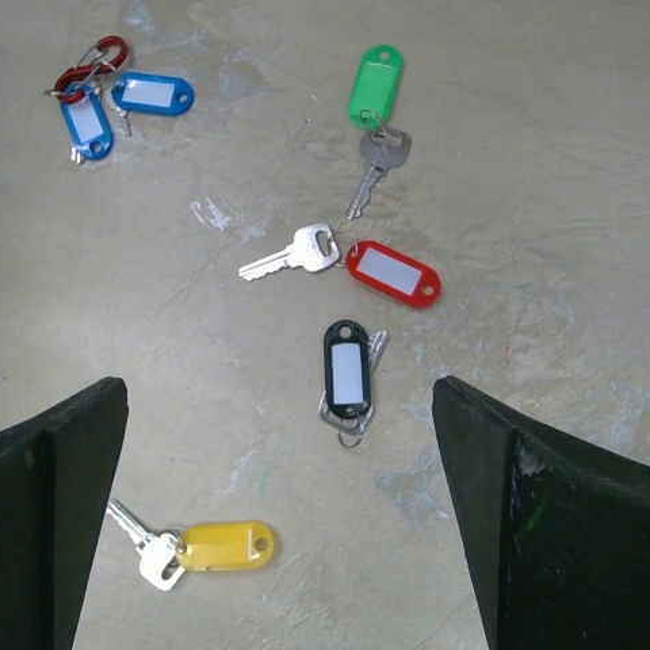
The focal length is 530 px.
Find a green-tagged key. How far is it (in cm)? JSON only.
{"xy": [371, 102], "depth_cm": 27.7}
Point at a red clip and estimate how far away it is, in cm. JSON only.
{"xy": [79, 75], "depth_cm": 30.8}
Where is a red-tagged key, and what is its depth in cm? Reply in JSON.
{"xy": [374, 264], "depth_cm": 26.4}
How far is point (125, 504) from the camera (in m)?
0.275
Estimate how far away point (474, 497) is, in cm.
11.8
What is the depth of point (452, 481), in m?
0.134
